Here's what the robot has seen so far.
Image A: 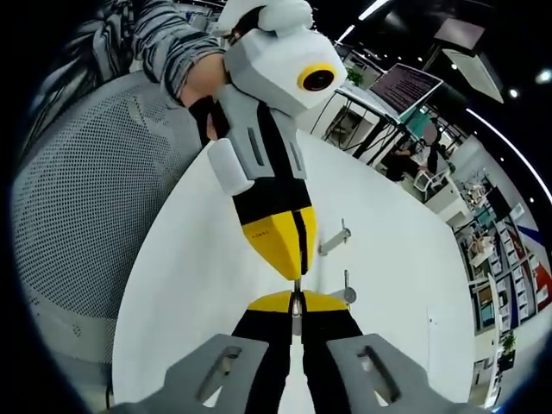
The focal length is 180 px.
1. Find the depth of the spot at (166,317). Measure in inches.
5.4 inches
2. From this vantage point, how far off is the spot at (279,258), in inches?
4.1 inches
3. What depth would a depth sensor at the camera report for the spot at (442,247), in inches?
20.3 inches
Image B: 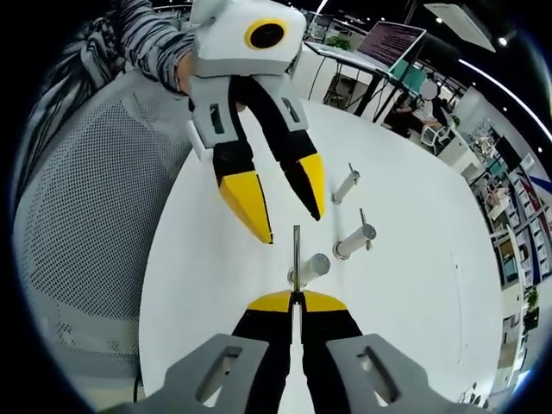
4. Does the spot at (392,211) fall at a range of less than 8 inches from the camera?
No
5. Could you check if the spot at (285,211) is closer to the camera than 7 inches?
No
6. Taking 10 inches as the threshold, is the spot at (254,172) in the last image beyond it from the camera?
No
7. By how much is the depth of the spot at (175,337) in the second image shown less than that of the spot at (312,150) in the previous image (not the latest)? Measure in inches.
12.4 inches
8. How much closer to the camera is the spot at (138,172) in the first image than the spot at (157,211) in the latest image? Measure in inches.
1.7 inches
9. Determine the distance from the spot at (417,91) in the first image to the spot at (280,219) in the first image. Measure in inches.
25.7 inches
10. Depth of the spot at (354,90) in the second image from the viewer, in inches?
66.5 inches
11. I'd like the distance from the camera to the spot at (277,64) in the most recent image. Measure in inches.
4.2 inches
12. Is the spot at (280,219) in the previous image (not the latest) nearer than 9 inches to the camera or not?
Yes
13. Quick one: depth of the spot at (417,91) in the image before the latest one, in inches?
15.2 inches
